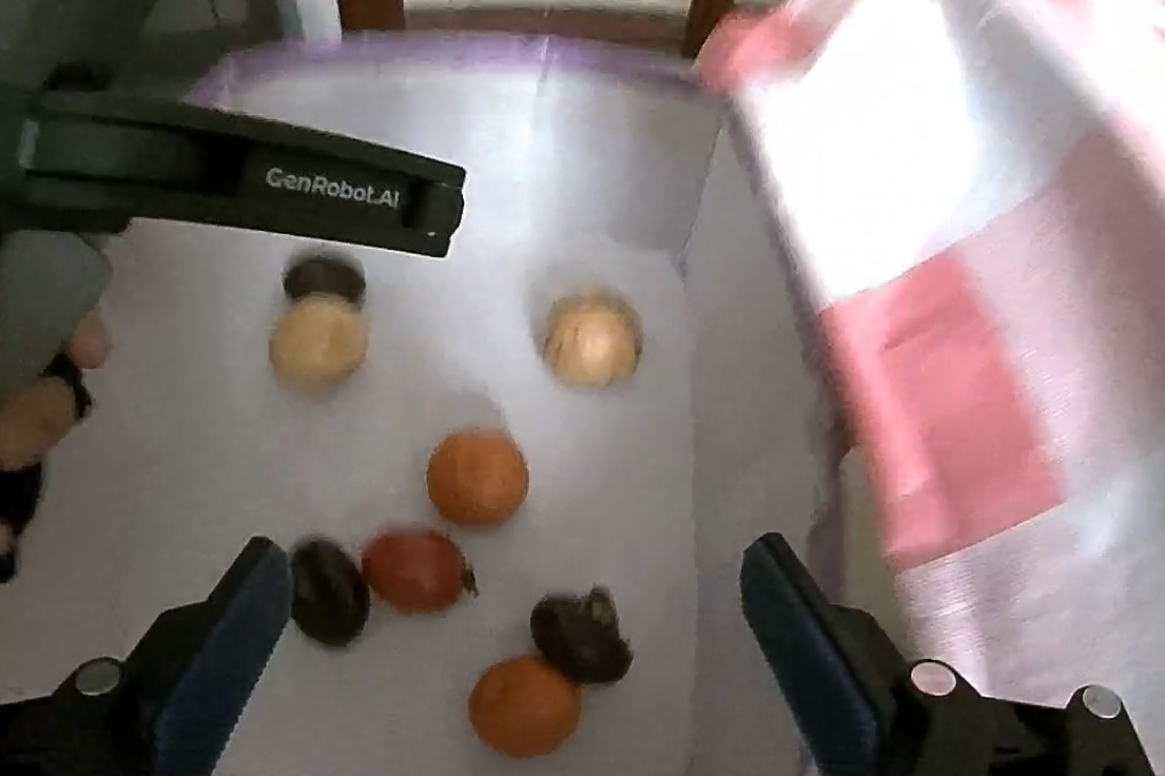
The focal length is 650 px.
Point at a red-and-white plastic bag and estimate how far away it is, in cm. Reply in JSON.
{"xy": [1071, 362], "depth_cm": 8.6}
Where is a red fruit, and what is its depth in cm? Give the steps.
Position in the image: (414, 568)
Endpoints: (363, 571), (467, 571)
Size in the image = 467 - 363 = 104 px
Actual size ≈ 4.1 cm
Distance = focal length · actual size / size in the image = 650 · 4.1 / 104 = 25.6 cm
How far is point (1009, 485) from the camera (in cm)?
9.4
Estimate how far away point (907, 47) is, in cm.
11.7
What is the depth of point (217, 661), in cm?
7.8
